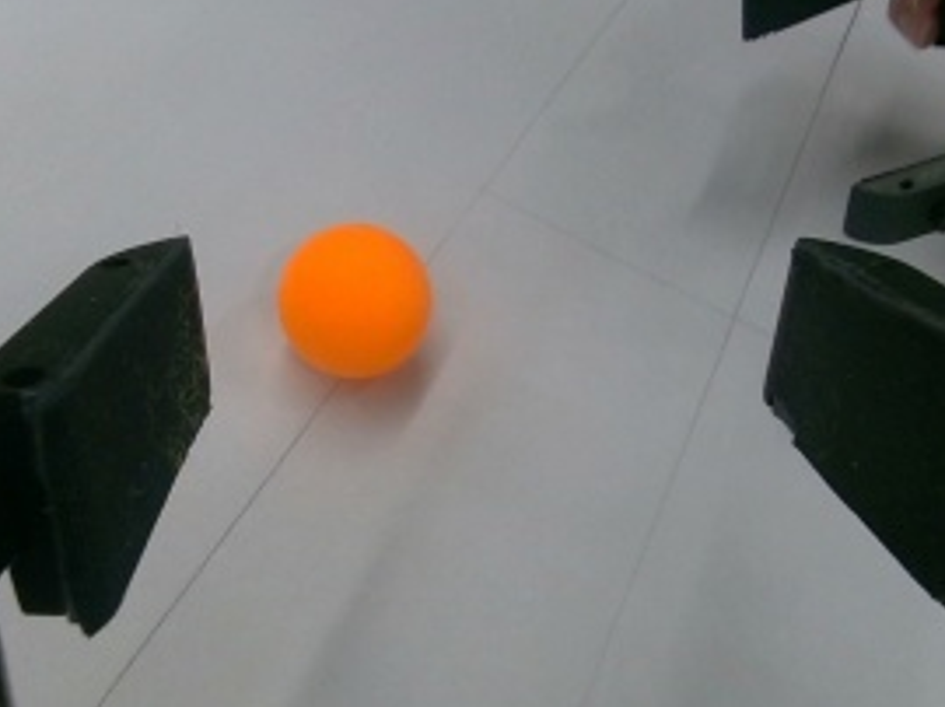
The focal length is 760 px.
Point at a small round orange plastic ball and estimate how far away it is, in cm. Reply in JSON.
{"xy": [355, 285], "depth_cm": 18.2}
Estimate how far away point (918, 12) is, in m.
0.238
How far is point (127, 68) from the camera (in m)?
0.263
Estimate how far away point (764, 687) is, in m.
0.181
